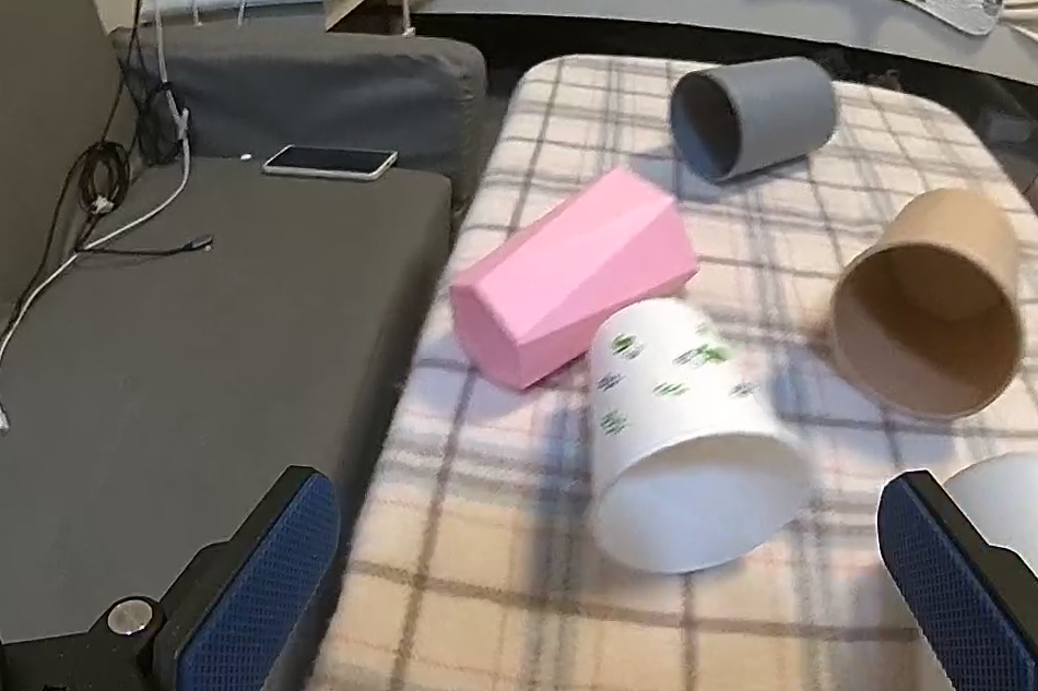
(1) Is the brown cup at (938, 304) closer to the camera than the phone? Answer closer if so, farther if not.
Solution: closer
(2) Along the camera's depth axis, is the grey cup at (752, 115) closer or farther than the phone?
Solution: closer
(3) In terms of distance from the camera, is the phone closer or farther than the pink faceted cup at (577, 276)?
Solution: farther
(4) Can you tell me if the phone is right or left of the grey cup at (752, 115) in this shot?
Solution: left
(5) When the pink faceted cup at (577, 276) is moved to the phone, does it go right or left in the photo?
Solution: left
